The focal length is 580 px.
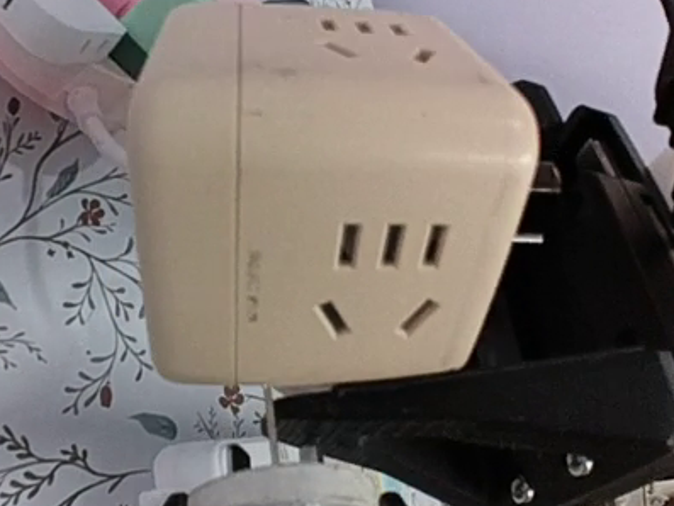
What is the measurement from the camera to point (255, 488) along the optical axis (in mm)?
78

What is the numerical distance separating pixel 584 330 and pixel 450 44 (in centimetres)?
7.4

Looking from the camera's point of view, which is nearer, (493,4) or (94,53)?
(94,53)

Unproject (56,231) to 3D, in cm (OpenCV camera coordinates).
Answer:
(-13.2, -0.9, 25.2)

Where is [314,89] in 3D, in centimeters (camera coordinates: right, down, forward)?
(-0.3, -2.2, 7.6)

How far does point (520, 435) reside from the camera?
100 mm

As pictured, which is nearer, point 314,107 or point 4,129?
point 314,107

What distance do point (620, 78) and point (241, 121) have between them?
27.61 inches

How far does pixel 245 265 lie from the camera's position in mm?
82

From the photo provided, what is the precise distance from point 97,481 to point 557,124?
0.24 meters

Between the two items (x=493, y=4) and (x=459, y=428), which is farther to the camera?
(x=493, y=4)

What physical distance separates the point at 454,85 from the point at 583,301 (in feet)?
0.24

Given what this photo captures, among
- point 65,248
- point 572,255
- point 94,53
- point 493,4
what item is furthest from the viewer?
point 493,4

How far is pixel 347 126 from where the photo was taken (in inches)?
2.90

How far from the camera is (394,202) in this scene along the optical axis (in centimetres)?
7.8

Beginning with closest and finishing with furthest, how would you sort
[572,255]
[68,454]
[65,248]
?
1. [572,255]
2. [68,454]
3. [65,248]

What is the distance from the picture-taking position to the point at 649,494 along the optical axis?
1.18 metres

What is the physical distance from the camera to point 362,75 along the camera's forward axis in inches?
3.14

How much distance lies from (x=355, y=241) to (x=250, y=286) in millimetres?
17

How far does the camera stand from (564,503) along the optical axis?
0.387 ft

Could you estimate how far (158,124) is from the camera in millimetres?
71

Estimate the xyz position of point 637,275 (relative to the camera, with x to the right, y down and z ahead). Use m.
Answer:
(0.067, 0.006, 0.117)

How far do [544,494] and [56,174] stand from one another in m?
0.25
